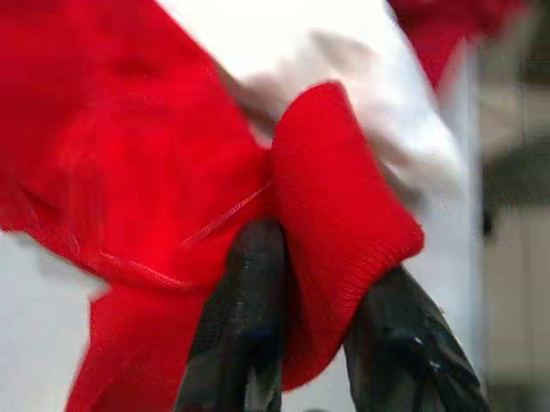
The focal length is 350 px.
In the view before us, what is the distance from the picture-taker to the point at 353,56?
14.0cm

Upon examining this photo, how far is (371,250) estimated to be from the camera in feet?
0.204

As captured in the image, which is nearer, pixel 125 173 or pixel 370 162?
pixel 370 162

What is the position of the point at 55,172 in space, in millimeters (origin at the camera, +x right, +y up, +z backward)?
(-98, 15, -154)

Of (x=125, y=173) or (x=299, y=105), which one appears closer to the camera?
(x=299, y=105)

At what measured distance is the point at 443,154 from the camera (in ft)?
0.484

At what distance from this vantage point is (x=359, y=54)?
139 mm

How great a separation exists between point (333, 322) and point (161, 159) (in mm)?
103

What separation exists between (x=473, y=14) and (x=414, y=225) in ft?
0.580

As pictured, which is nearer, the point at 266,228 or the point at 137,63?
the point at 266,228

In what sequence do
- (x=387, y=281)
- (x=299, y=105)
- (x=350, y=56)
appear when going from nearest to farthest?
(x=387, y=281), (x=299, y=105), (x=350, y=56)

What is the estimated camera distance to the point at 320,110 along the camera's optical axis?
87 millimetres

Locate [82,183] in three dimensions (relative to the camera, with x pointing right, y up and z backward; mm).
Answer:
(-83, 10, -149)

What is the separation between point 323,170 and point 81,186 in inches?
4.65

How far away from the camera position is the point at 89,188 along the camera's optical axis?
0.484 feet

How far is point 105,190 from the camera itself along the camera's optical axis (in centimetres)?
14.4

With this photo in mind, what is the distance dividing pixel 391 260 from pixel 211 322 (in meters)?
0.033

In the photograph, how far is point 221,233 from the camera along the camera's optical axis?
110 mm

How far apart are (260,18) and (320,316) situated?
0.423 feet

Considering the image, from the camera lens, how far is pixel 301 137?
0.282 ft

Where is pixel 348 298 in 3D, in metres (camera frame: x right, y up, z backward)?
(0.013, -0.016, -0.063)

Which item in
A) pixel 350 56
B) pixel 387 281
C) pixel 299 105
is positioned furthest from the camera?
pixel 350 56
